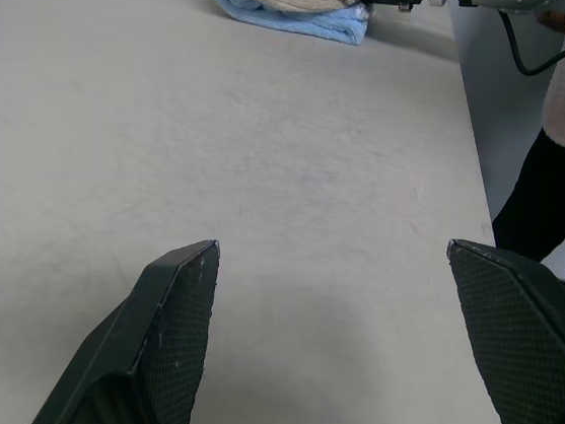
Do you think pixel (x=352, y=167) or pixel (x=264, y=319) is closer to the camera?
Answer: pixel (x=264, y=319)
Is it pixel (x=87, y=200) or pixel (x=274, y=32) that's farther from the camera?
Answer: pixel (x=274, y=32)
What distance is pixel (x=113, y=177) from the camera at? Use millimetres.
Answer: about 210 millimeters
distance from camera to pixel (x=313, y=306)? Use millimetres.
Answer: about 163 millimeters
What's the camera depth reading for pixel (x=413, y=245)? Use millimetres.
Answer: about 198 millimeters
Length of the straight line joining pixel (x=264, y=319) and pixel (x=113, y=177)? Use millimetres.
Answer: about 114 millimeters
